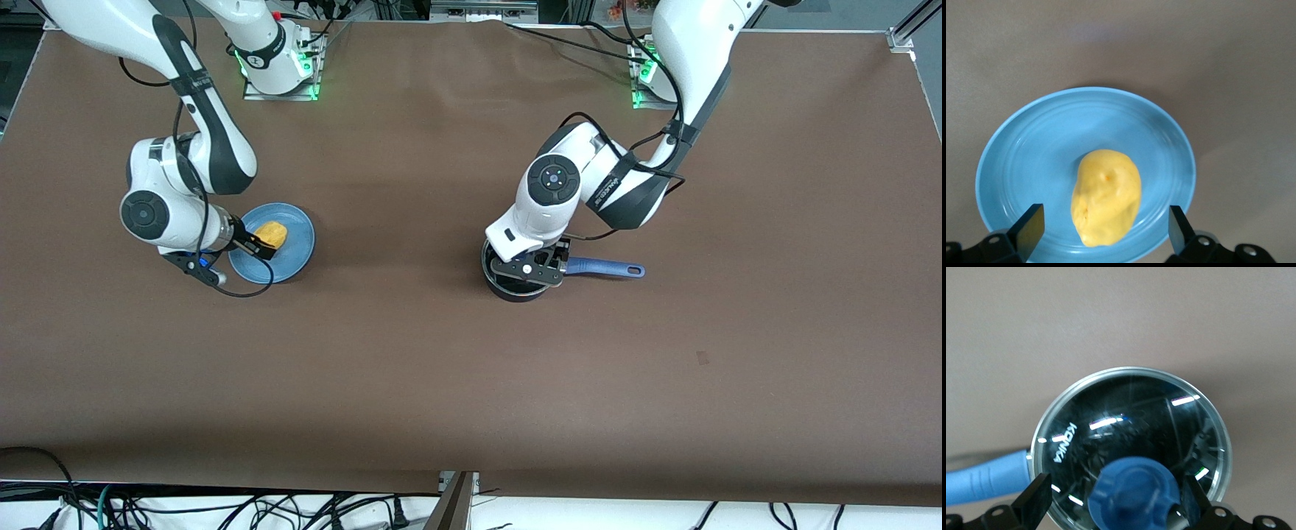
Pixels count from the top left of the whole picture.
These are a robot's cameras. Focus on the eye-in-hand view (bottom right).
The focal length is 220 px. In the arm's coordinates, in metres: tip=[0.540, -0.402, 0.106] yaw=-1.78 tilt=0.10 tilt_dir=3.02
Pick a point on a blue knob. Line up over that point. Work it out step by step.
Blue knob: pixel (1133, 496)
Spot straight below the gripper: (1117, 478)
Offset right in the image ~ 0.010 m
Offset up in the image ~ -0.001 m
Image right, in the arm's axes = (cos(yaw), sin(yaw)) = (cos(-1.78), sin(-1.78)) = (-0.208, -0.978)
Image up, in the arm's axes = (-sin(yaw), cos(yaw)) = (0.978, -0.208)
Move = offset right * image right + offset up * image up = 0.010 * (-0.208, -0.978) + (-0.001) * (0.978, -0.208) = (-0.003, -0.010) m
Target = tip + move = (0.540, -0.402) + (-0.003, -0.010) = (0.537, -0.412) m
Distance to move = sqrt((-0.003)**2 + (-0.010)**2) = 0.010 m
Already lined up (within 0.02 m)? 0.010 < 0.02, so yes
